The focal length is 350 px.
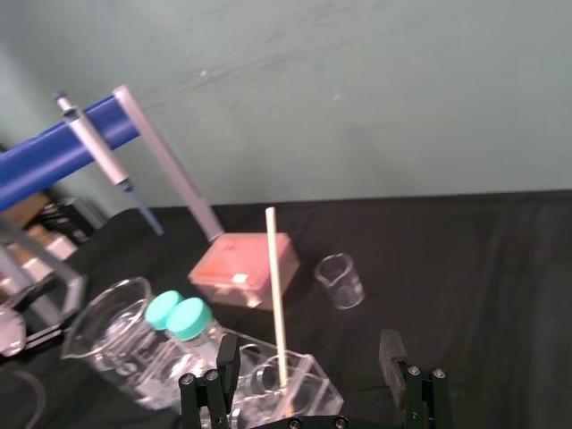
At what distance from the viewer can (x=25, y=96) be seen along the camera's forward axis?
4.254 feet

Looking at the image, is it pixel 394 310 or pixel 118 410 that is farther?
pixel 118 410

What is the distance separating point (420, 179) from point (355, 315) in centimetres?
50.4

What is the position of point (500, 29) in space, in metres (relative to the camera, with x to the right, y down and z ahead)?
(0.324, -0.293, 0.536)

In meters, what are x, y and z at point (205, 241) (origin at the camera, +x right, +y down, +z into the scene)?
(-0.150, 0.038, 0.627)

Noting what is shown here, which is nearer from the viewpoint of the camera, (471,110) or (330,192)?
(471,110)

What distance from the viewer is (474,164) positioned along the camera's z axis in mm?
703

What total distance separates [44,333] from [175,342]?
0.621 ft

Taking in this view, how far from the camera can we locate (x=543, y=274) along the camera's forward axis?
0.324 meters

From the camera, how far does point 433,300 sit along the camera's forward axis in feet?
1.154

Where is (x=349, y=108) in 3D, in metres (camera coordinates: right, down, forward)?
(0.128, -0.236, 0.743)

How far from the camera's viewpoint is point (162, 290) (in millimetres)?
565

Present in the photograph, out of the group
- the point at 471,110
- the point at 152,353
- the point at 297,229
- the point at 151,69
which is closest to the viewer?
the point at 152,353

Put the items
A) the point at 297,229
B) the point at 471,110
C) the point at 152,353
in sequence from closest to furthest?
the point at 152,353 < the point at 297,229 < the point at 471,110

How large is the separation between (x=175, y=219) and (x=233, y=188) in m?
0.380

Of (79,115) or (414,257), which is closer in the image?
(414,257)

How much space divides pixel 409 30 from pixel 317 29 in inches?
6.70

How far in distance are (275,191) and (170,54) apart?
449 mm

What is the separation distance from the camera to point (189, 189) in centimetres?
57.1

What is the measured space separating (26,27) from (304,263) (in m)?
1.151

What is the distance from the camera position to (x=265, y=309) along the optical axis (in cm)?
43.3

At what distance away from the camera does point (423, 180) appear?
786 mm

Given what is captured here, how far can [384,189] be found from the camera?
85.1cm
